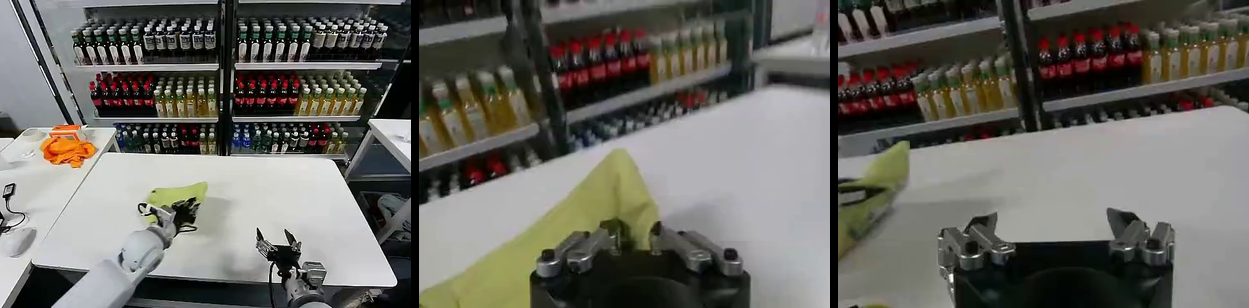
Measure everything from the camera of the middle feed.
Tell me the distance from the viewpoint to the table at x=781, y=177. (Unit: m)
0.397 meters
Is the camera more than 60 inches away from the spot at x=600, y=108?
no
